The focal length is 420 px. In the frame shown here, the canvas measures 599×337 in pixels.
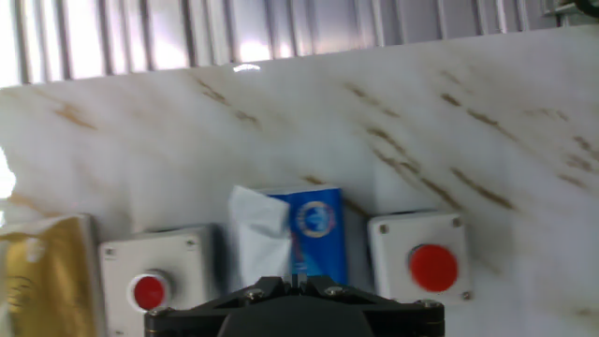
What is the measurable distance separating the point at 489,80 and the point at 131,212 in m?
0.363

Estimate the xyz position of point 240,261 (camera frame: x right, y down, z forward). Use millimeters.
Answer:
(-51, 79, 344)

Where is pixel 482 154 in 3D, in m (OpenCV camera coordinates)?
(0.172, -0.009, 0.406)

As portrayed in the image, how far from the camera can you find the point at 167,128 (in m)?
0.402

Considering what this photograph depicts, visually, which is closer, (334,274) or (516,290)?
(334,274)

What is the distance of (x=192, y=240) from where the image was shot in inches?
12.50

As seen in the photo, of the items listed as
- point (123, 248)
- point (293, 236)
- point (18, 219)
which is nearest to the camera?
point (123, 248)

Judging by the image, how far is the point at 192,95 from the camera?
40.3 centimetres

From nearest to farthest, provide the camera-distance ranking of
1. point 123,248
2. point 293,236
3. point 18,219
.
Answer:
point 123,248
point 293,236
point 18,219

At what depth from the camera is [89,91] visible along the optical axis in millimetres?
402

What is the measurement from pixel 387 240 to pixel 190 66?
0.243 metres

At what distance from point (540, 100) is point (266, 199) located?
28.1cm

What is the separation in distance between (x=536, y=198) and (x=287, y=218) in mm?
243

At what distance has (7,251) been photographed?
33.1 cm

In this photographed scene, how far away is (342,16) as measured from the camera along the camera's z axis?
41.1 centimetres

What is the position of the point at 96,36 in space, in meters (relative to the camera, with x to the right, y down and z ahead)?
(-0.197, -0.122, 0.406)

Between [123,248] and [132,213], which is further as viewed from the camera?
[132,213]

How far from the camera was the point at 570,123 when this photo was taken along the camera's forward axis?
409 mm

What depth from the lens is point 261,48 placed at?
40.9cm

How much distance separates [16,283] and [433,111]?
385mm

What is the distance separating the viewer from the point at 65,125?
400 millimetres

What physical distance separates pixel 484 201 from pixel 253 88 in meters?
0.246

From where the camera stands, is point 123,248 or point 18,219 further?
point 18,219
